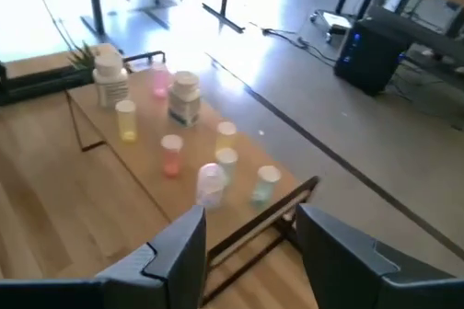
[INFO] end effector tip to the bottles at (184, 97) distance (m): 0.38
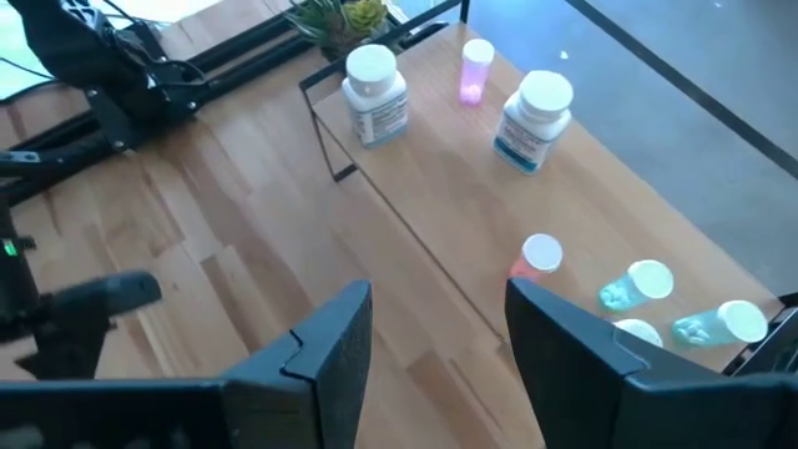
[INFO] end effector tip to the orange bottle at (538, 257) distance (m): 0.19
